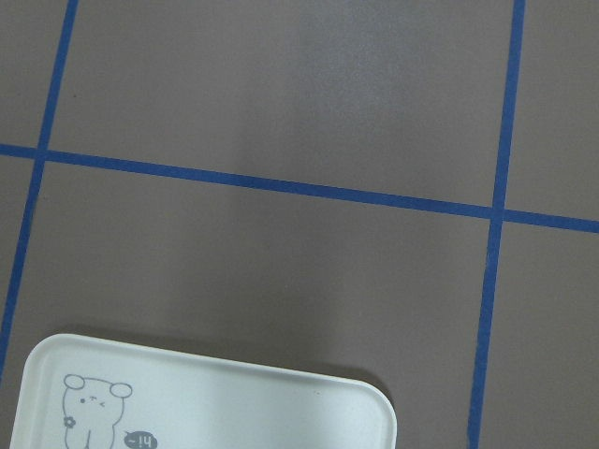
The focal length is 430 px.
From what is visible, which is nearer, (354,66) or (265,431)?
(265,431)

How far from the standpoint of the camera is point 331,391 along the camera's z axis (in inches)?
14.07

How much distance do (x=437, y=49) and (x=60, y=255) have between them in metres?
0.380

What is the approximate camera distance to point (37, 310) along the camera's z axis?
379mm

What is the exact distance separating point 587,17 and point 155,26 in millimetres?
384

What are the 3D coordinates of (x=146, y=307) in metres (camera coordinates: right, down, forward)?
(-0.133, 0.073, 0.374)

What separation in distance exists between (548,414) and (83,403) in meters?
0.387

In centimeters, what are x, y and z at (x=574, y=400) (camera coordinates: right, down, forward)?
(22.3, 14.5, 35.0)

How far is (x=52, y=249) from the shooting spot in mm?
383

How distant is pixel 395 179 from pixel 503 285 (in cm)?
12.6

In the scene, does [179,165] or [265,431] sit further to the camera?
[179,165]

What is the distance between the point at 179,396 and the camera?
363mm

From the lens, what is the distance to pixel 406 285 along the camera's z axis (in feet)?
1.196

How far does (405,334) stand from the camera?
361 mm

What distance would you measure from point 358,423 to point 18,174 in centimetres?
37.0

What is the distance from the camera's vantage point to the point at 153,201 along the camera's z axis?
0.382m

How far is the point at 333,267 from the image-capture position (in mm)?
369

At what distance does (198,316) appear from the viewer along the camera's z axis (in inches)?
14.63

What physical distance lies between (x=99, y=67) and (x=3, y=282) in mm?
212

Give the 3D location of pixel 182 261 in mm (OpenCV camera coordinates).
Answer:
(-103, 34, 376)
